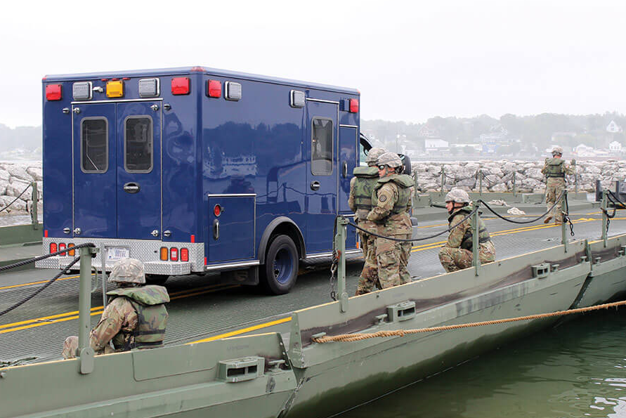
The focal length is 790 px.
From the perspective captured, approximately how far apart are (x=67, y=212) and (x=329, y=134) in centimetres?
394

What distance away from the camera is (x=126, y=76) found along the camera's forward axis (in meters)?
10.1

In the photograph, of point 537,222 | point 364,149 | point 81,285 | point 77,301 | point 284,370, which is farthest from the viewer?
point 537,222

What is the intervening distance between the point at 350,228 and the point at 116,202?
3.80 m

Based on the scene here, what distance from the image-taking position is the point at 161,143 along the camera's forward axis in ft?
32.6

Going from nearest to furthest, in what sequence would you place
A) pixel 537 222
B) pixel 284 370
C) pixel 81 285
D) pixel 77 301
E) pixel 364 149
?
pixel 81 285
pixel 284 370
pixel 77 301
pixel 364 149
pixel 537 222

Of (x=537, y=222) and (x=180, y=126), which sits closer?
(x=180, y=126)

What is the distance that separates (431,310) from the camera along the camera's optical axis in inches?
338

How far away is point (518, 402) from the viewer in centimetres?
900

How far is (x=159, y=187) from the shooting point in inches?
393

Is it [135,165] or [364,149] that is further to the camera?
[364,149]

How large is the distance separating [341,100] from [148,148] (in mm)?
3370

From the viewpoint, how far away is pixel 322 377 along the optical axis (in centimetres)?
722

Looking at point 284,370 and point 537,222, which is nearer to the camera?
point 284,370

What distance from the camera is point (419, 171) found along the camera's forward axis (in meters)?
51.7

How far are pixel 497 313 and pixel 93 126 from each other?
571cm

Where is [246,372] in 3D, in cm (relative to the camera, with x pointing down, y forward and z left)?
(130, 634, 53)

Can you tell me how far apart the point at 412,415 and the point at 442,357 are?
3.95 feet

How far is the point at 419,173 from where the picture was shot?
50.3m

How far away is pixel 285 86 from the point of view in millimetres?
11038

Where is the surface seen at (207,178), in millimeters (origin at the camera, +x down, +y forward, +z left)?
(-376, 9900, 1312)

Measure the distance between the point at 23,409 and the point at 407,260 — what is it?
5308 millimetres

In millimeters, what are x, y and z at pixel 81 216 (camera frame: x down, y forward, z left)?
(101, 10453, 3044)
